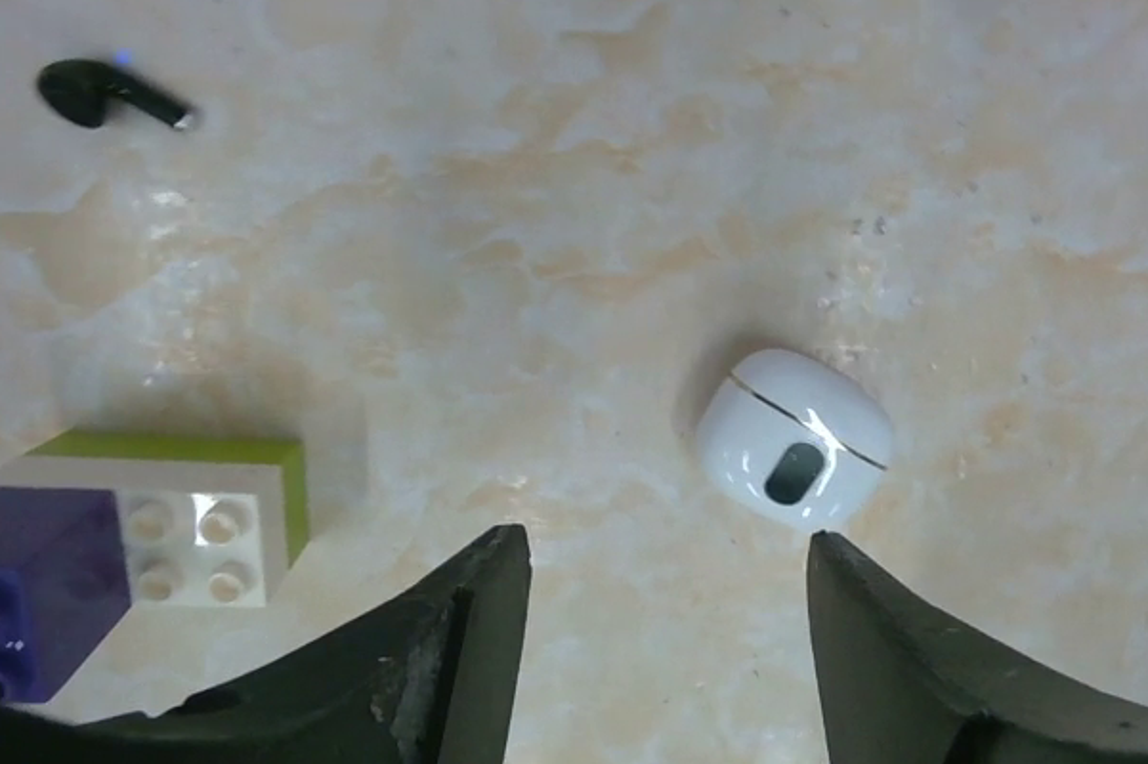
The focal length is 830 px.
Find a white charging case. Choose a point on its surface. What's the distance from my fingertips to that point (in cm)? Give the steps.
Where the fingertips would meet: pixel (661, 553), depth ~ 14.9 cm
White charging case: pixel (797, 434), depth ~ 22.3 cm
Forward = object depth - fingertip depth = 22.3 - 14.9 = 7.4 cm
Right of the fingertips ~ 3.7 cm
Down from the fingertips ~ -2.2 cm
Distance = sqrt(forward**2 + right**2 + down**2) = sqrt(7.4**2 + 3.7**2 + (-2.2)**2) = 8.6 cm
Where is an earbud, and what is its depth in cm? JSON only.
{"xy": [77, 83], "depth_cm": 19.1}
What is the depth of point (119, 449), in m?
0.215
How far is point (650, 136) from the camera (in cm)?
21.7
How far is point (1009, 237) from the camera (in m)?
0.237
